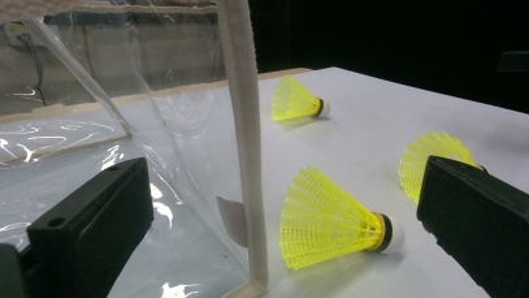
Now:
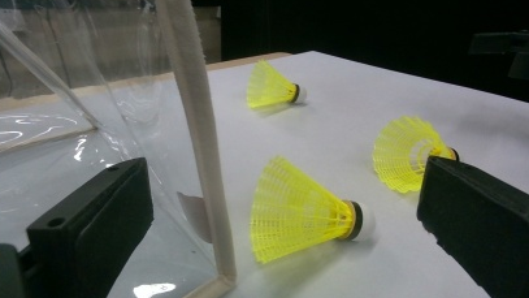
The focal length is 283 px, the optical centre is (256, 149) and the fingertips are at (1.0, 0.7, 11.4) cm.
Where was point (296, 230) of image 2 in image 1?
[326, 240]
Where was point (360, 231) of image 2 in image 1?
[389, 244]
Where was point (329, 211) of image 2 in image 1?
[359, 222]
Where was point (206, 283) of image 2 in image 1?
[239, 286]
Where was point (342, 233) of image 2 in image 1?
[371, 245]
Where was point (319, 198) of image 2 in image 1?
[348, 209]
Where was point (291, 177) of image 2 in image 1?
[321, 187]
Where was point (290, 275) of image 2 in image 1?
[320, 283]
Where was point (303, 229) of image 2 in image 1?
[333, 239]
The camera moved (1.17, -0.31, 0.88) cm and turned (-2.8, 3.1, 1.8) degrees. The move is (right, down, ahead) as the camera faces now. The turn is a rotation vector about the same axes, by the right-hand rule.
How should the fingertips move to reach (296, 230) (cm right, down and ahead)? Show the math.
Match in image 1: (326, 240)
Lens distortion: small
Without the rotation = (326, 240) rotated by (2.8, -3.1, -1.8) degrees = (312, 222)
Disparity in x = 312 - 296 = 16 px
Pixels from centre = 312 - 256 = 56 px
Depth = (focal length * move right - pixels from centre * move ahead) / disparity = (283 * 1.17 - 56 * 0.88) / 16 = (331.11 - 49.28) / 16 = 281.83 / 16 = 17.6 cm
Right of the camera = (x - centre x) * depth / focal length = (296 - 256) * 17.6 / 283 = 2.5 cm
Down from the camera = (y - centre y) * depth / focal length = (230 - 149) * 17.6 / 283 = 5.0 cm
Offset = (right, down, depth) - fingertips = (2.5, 5.0, 17.6) - (1.0, 0.7, 11.4) = (1.5, 4.3, 6.2) cm
Between the fingers? no
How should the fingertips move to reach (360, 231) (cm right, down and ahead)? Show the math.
Match in image 1: (389, 244)
Lens distortion: small
Without the rotation = (389, 244) rotated by (2.8, -3.1, -1.8) degrees = (372, 223)
Disparity in x = 372 - 360 = 12 px
Pixels from centre = 372 - 256 = 116 px
Depth = (focal length * move right - pixels from centre * move ahead) / disparity = (283 * 1.17 - 116 * 0.88) / 12 = (331.11 - 102.08) / 12 = 229.03 / 12 = 19.1 cm
Right of the camera = (x - centre x) * depth / focal length = (360 - 256) * 19.1 / 283 = 7.0 cm
Down from the camera = (y - centre y) * depth / focal length = (231 - 149) * 19.1 / 283 = 5.5 cm
Offset = (right, down, depth) - fingertips = (7.0, 5.5, 19.1) - (1.0, 0.7, 11.4) = (6.0, 4.8, 7.7) cm
Between the fingers? no
